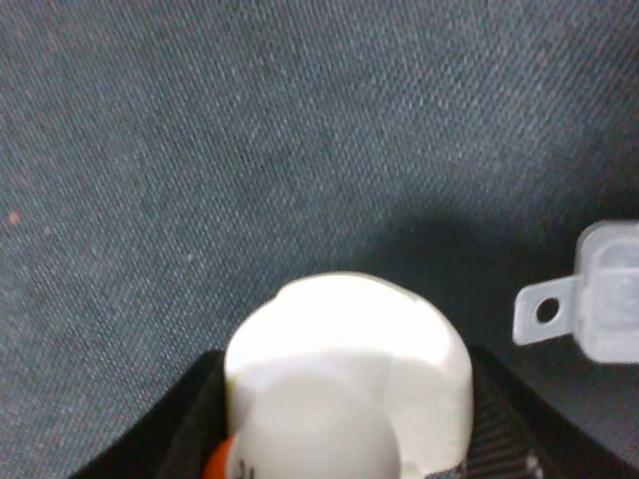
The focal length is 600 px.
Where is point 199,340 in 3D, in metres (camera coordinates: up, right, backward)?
(-0.029, -0.037, -0.181)

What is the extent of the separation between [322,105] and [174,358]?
89 millimetres

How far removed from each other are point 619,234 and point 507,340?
4.4 cm

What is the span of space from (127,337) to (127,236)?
1.30 inches

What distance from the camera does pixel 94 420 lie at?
0.194 metres

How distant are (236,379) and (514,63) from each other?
101 millimetres

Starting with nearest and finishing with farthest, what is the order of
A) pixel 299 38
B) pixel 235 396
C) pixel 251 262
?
pixel 235 396, pixel 299 38, pixel 251 262

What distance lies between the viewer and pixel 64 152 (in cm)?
16.3

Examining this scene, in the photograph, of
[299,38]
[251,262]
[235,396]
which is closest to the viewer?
[235,396]

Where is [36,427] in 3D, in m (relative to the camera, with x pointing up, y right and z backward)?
(-0.059, -0.093, -0.197)

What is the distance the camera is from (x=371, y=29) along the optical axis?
0.147 metres

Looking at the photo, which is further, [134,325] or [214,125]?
[134,325]

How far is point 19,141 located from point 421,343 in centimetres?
12.3

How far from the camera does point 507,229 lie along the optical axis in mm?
163

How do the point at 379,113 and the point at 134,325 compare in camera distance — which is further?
the point at 134,325

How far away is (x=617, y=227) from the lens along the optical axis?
15.2 cm

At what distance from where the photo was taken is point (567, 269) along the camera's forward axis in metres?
0.167

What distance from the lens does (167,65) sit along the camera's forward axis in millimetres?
153

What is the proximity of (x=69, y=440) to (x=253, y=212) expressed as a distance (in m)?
0.101

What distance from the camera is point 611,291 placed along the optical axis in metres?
0.153

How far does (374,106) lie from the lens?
15.4cm

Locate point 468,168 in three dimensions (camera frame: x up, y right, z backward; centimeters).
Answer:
(2.0, 3.8, -15.8)

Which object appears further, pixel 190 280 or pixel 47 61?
pixel 190 280
